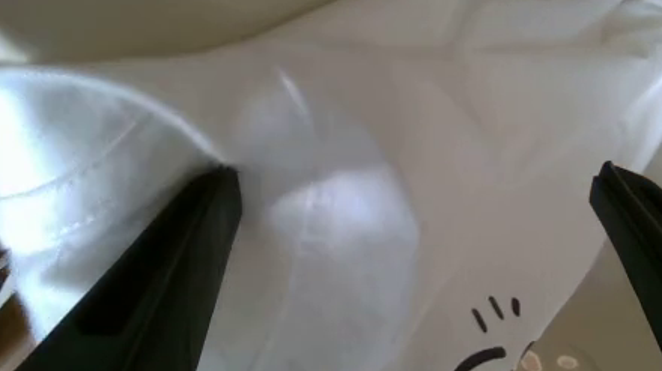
farther target (pixel (647, 24), pixel (625, 329)): Pixel (625, 329)
deeper object, pixel (554, 358) vs pixel (650, 20): Pixel (554, 358)
pixel (641, 50) distance from viewpoint: 33.0cm
